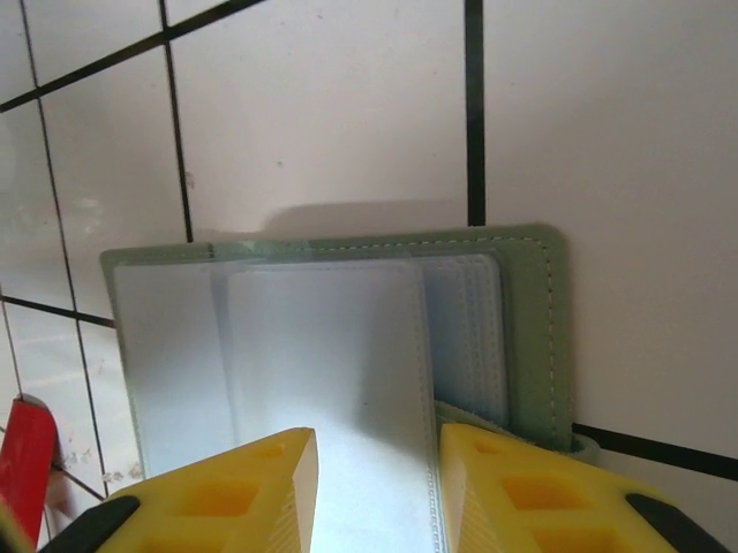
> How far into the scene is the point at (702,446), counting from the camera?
Looking through the camera, the point at (702,446) is about 3.0 in away.
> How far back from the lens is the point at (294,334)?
In camera coordinates, the point at (294,334) has a depth of 4.4 in.
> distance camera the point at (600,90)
The distance from the camera to the point at (600,90) is 3.0 in.
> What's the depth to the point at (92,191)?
Along the camera's viewing axis, the point at (92,191) is 7.2 in out.
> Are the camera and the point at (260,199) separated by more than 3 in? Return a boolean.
true
